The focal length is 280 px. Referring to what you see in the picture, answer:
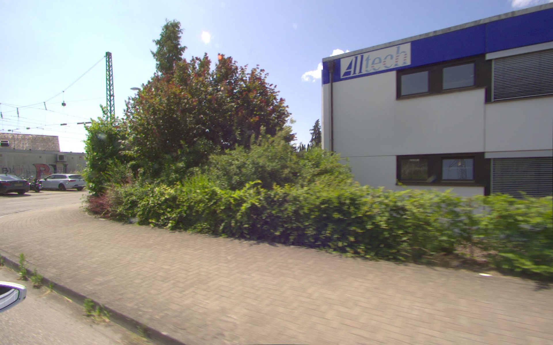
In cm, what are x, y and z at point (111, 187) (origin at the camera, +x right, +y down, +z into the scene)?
(-540, 32, 922)

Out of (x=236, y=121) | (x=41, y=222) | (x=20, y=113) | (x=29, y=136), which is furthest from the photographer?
(x=29, y=136)

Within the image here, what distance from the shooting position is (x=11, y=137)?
57202 millimetres

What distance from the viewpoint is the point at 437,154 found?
9328mm

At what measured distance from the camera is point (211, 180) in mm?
7116

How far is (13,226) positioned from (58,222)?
103 cm

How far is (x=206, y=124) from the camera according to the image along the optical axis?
365 inches

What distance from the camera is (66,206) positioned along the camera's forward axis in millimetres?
13893

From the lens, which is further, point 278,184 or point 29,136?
point 29,136

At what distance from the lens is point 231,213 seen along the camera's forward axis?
6001 millimetres

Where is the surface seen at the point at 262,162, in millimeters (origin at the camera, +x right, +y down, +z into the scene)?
(-335, -336, 6433)

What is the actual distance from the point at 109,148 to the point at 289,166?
316 inches

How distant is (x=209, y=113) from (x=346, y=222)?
5.85m

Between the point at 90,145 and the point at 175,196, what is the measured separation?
19.6ft

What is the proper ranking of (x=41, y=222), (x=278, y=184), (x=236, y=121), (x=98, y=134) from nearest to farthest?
1. (x=278, y=184)
2. (x=236, y=121)
3. (x=41, y=222)
4. (x=98, y=134)

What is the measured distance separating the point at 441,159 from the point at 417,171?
827mm

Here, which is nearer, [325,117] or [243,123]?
[243,123]

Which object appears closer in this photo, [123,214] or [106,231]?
[106,231]

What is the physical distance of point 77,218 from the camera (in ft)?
30.0

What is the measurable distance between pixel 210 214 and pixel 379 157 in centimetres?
674

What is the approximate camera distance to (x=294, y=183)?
7.16 m

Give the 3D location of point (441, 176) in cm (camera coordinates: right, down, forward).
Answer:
(550, -3, 942)

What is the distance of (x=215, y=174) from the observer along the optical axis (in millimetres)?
6855
